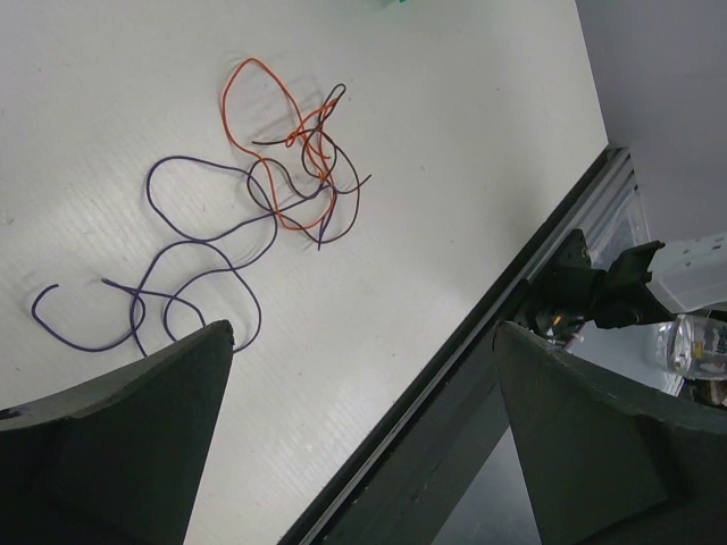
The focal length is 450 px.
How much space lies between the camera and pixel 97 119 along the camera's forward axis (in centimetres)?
26.2

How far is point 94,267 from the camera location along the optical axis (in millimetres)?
267

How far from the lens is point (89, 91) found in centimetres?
25.8

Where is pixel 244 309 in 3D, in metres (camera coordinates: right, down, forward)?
(-0.090, 0.022, 0.330)

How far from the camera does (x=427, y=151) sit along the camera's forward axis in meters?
0.437

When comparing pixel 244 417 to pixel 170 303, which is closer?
pixel 170 303

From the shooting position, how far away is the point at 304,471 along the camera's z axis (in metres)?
0.375

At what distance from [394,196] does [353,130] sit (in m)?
0.072

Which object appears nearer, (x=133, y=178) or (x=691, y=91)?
(x=133, y=178)

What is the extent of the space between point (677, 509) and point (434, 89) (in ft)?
1.429

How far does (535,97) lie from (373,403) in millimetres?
419

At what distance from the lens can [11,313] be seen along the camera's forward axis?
24.4cm

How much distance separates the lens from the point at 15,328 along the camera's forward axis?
0.804 ft

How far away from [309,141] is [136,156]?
0.129 metres

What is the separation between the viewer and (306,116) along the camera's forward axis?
350mm

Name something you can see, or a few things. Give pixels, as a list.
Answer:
- orange wire (235, 73)
- dark wire (352, 187)
- purple-blue wire (207, 243)

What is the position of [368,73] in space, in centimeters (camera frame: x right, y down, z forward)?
(0.2, -17.9, 38.4)

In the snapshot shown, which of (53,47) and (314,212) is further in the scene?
(314,212)
